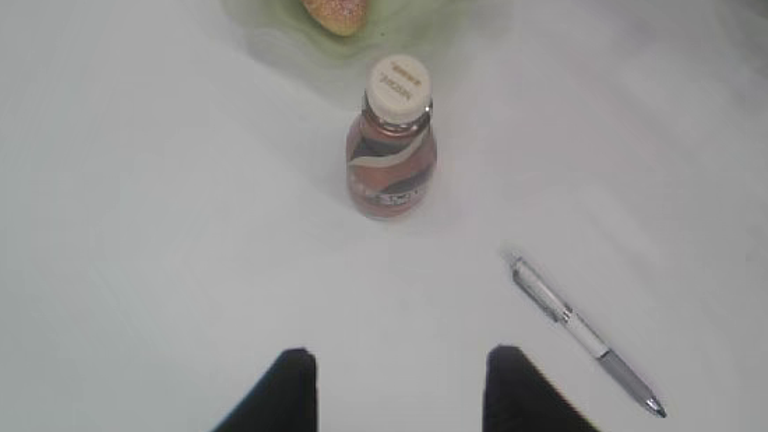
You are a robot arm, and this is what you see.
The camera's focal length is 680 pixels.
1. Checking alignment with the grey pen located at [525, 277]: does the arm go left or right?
right
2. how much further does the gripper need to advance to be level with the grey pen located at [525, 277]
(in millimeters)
326
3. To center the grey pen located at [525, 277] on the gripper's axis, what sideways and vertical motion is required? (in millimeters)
right: 90 and down: 137
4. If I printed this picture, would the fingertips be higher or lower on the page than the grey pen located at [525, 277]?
lower
